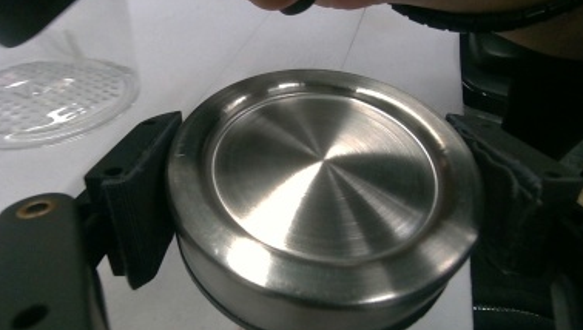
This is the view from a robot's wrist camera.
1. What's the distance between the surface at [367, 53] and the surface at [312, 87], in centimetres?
23.7 centimetres.
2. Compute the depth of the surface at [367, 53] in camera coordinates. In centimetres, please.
31.9 centimetres.
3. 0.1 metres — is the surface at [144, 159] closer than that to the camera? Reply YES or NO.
YES.
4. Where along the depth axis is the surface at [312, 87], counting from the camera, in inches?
4.2 inches.
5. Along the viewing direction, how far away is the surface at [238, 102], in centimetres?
10.0 centimetres.
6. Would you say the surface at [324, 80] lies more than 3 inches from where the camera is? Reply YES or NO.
YES.
